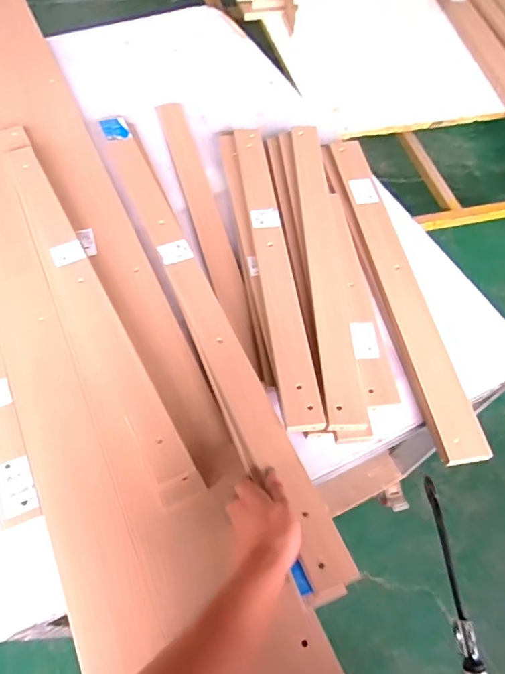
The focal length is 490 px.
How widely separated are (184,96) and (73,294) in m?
0.565

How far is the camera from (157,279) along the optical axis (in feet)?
2.547

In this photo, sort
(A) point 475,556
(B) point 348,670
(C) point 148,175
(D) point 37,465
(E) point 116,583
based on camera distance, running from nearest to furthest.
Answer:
(E) point 116,583, (D) point 37,465, (C) point 148,175, (B) point 348,670, (A) point 475,556

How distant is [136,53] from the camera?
1120 millimetres

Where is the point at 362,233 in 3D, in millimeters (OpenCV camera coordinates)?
(185, -175, 828)

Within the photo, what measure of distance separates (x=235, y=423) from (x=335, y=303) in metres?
0.230

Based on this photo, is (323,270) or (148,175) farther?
(148,175)

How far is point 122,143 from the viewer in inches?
35.93

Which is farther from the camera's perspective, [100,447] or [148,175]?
[148,175]

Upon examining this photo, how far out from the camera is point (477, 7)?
126.9 cm

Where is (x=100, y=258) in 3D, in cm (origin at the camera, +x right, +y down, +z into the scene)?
(-24.7, -12.7, 80.0)

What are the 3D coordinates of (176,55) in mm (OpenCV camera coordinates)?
(-173, -642, 1117)

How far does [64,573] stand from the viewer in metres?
0.558

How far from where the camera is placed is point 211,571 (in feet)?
1.860

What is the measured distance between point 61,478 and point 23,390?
0.469ft

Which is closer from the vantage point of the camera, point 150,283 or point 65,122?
point 150,283

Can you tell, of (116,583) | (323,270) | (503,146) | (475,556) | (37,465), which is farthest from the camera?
(503,146)

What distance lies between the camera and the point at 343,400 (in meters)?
0.626

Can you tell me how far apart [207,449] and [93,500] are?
0.151 metres

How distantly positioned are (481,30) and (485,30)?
0.012 m

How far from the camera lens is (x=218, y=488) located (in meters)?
0.604

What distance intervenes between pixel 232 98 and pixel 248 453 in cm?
78.9

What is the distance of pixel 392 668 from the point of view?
3.558ft
